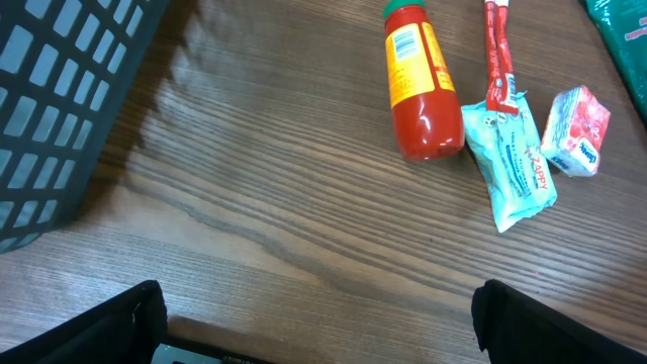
- Which would survive longer if the image were gradually cropped from the left: the red sauce bottle at pixel (428,116) or the packet at pixel (578,117)?
- the packet
- If the robot visits the red sauce bottle at pixel (428,116) first and then the packet at pixel (578,117), which way does it travel between them, left or right?
- right
- Someone directly behind the camera, looking where it looks, wants to face the teal pouch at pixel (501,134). Should they turn left or right?
- right
